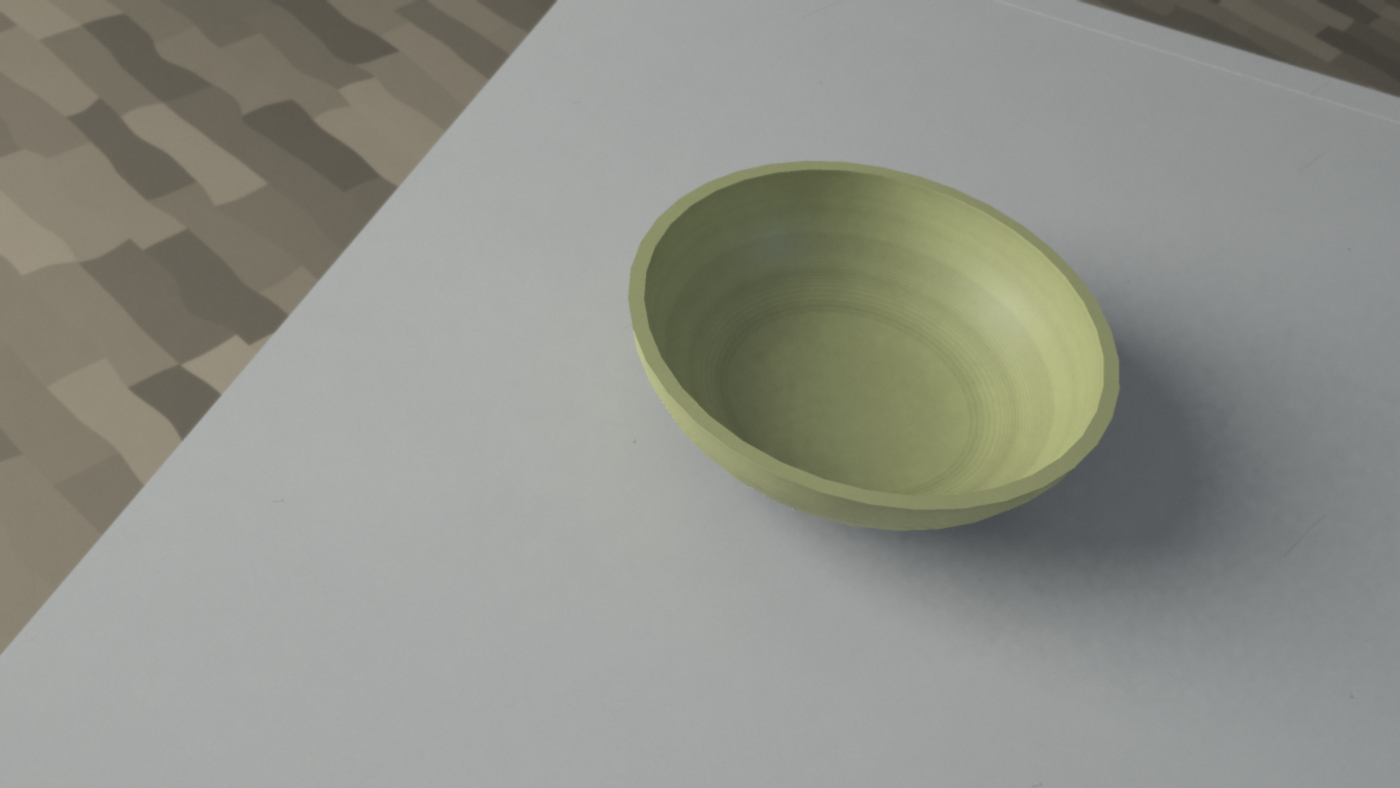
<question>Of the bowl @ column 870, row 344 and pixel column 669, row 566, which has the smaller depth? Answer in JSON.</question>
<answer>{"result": "pixel column 669, row 566"}</answer>
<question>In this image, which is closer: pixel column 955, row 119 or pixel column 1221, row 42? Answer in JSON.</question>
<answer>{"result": "pixel column 955, row 119"}</answer>
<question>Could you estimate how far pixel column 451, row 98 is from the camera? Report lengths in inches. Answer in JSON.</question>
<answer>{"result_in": 46.9}</answer>
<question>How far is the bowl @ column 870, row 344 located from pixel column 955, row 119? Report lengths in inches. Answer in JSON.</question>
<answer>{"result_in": 3.9}</answer>
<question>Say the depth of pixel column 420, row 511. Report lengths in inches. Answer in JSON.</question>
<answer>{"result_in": 9.9}</answer>
